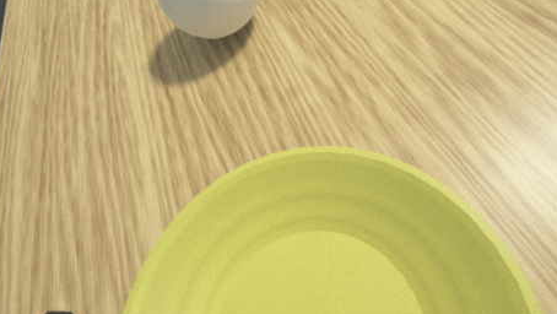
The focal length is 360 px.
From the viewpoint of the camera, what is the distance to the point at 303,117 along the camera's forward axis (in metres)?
0.196

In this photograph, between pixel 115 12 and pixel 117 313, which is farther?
pixel 115 12

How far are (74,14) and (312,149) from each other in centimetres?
28.9

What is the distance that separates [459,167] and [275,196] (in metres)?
0.082

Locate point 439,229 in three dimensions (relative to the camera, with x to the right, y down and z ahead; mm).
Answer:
(59, 27, 132)

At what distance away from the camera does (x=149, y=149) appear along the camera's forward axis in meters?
0.217

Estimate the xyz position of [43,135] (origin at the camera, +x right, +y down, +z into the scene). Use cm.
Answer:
(-16.1, -1.5, 25.2)

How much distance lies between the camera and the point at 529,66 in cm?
17.2

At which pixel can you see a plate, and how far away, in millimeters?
(328,274), 148 millimeters

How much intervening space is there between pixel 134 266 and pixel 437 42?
0.645 feet

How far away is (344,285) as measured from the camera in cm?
14.4

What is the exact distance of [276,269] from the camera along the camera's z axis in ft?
0.509

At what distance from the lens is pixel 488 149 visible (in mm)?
158

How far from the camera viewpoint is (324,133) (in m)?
0.187

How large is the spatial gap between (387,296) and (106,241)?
0.469 ft

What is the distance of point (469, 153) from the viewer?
15.9 cm
